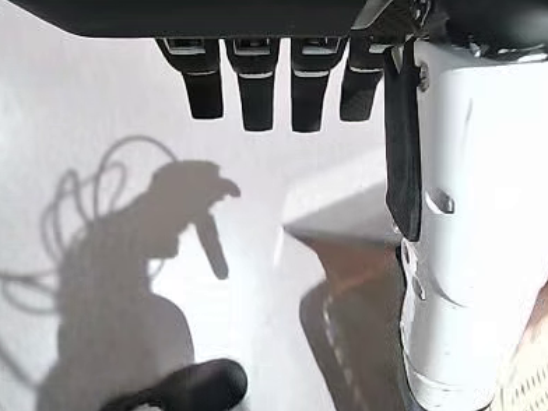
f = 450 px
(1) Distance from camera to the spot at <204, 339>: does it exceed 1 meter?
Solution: No.
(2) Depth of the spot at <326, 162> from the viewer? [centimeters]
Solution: 65.9
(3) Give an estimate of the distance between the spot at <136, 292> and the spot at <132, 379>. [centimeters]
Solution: 9.9
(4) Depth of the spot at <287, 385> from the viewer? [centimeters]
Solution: 63.1
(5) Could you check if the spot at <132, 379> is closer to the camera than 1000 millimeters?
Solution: Yes.
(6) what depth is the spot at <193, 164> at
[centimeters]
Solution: 61.4
